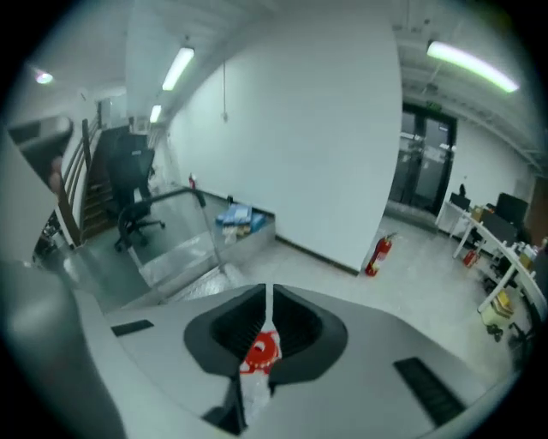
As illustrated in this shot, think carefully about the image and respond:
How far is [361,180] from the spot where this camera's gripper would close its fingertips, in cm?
105.8

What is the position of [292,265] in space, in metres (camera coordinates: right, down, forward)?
(0.190, 0.452, 1.296)

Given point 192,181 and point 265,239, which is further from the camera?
point 192,181

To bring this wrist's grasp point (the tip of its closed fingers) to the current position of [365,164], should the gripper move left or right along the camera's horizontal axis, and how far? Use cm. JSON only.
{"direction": "right", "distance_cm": 66.9}

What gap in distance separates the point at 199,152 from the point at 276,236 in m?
2.164

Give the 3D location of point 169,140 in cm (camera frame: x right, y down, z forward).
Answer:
(-329.5, -258.3, 304.3)

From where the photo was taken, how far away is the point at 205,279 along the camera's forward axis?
872mm

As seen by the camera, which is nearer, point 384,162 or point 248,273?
point 384,162

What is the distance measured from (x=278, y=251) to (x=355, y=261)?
0.824 meters

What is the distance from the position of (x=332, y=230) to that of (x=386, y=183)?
598mm

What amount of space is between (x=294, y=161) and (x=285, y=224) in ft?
2.251

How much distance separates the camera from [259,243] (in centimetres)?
143.2

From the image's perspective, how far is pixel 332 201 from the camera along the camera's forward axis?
1.054 meters

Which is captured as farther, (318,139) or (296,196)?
(296,196)

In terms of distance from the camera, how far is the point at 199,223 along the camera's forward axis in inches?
59.68

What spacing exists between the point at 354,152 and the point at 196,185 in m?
2.989

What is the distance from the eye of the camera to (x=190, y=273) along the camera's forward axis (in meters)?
0.841

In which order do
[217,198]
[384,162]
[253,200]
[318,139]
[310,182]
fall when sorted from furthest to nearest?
[217,198] > [253,200] > [310,182] > [318,139] > [384,162]

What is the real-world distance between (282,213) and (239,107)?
1378mm

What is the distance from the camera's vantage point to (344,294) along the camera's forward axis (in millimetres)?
969

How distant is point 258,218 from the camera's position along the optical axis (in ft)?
4.761

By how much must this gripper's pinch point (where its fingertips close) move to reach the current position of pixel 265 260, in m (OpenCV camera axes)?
(-0.089, 0.359, 1.245)

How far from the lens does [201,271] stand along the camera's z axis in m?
0.920

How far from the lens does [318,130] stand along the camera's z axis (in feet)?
2.892

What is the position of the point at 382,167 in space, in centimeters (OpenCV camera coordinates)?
(76.2, -38.1, 71.7)

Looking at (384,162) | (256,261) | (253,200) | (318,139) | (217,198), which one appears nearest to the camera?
(384,162)

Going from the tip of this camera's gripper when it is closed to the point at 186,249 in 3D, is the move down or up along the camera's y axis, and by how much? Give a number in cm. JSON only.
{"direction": "down", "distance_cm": 11.5}
